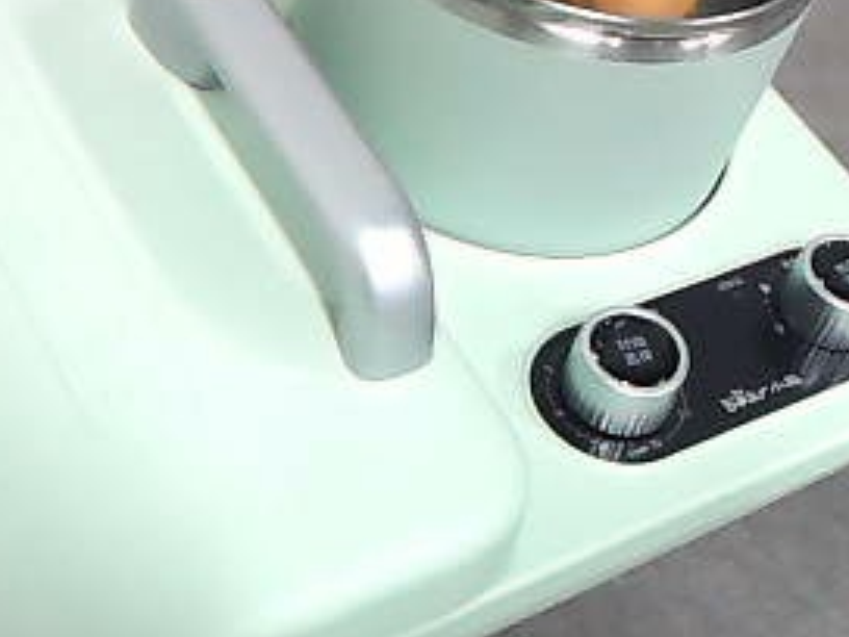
(1) For a two-finger grasp, how wide is the knob at pixel [628, 357]? No need to be exact. Say it as you would aloud.
Solution: three centimetres
(2) What is the distance between the camera and the knob at pixel [628, 357]? No need to be exact. Say it as you would aloud.
Solution: forty centimetres
